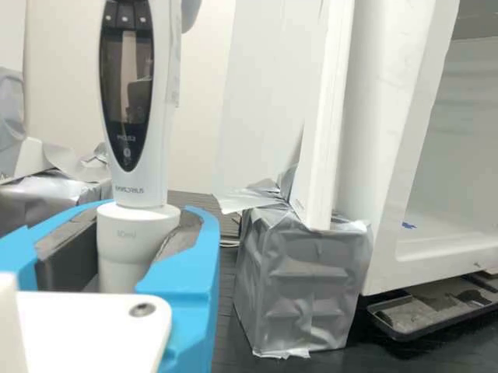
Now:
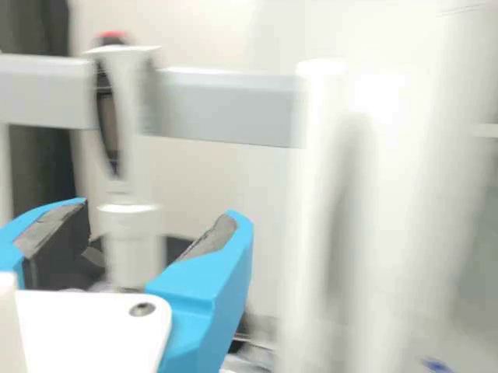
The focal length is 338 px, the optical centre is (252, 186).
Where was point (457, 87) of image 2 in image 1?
out of view
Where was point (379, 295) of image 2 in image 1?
[394, 88]
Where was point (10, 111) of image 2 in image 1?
out of view
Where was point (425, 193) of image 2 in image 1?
out of view
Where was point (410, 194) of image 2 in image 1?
out of view
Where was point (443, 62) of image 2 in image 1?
out of view
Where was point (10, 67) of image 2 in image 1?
out of view
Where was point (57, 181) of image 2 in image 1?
out of view
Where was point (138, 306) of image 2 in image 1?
on the gripper
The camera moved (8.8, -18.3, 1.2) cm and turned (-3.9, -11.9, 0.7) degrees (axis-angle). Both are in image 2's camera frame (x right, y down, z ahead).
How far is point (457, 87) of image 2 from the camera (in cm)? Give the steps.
In image 1: out of view, so can't triangulate
Depth by eye ≈ 18.6 cm
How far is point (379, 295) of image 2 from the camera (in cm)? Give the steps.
In image 1: (394, 88)
Lens distortion: small
Without the rotation = (394, 88) rotated by (3.9, 11.9, -0.7) degrees = (489, 46)
Disparity in y = 46 - 295 = -249 px
Pixels from centre = 46 - 186 = -140 px
Depth = (focal length × move down - pixels from centre × move ahead) / disparity = (338 × (-18.3) - (-140) × 1.2) / (-249) = (-6185.4 - (-168)) / (-249) = -6017.4 / (-249) = 24.2 cm
